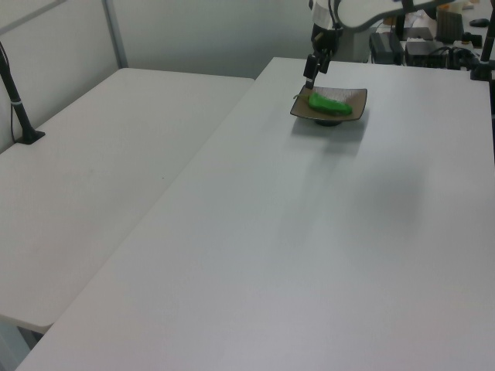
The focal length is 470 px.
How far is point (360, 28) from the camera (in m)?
1.012
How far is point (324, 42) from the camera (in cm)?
117.1
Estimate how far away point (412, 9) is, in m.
0.940
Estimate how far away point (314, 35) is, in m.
1.180
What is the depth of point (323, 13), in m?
1.117
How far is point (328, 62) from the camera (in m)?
1.293
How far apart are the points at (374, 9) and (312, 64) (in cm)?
25.1
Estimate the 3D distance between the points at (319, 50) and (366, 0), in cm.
23.9
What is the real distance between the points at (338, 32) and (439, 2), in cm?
28.8
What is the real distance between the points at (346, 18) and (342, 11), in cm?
1.5
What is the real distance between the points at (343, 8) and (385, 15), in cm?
8.7
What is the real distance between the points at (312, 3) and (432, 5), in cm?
33.6
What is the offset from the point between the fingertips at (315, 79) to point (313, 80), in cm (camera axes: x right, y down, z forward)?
-1.4, 1.6, -5.3
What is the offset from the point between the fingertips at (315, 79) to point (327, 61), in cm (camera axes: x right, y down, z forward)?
3.2, -4.8, -0.1
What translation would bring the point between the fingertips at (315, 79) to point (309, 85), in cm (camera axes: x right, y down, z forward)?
-2.3, 2.7, -4.6
